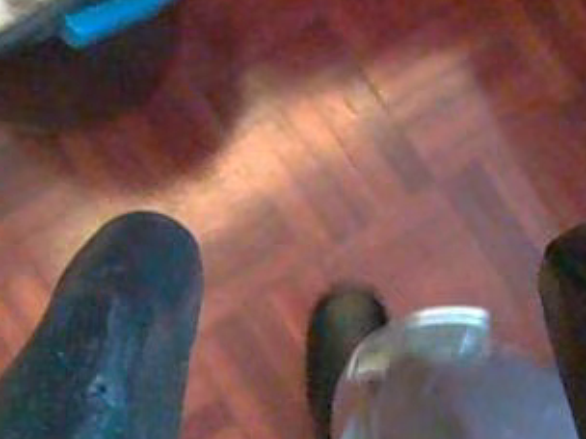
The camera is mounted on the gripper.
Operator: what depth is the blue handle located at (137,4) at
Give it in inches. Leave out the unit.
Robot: 15.9
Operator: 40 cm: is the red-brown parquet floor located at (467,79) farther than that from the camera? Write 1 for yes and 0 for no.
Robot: 1
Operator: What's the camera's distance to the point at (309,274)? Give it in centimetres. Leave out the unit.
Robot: 64.5
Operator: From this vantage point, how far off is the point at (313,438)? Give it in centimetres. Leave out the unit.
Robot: 63.5
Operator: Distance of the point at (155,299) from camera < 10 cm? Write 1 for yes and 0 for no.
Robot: 1
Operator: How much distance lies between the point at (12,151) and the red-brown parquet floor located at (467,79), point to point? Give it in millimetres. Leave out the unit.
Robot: 390
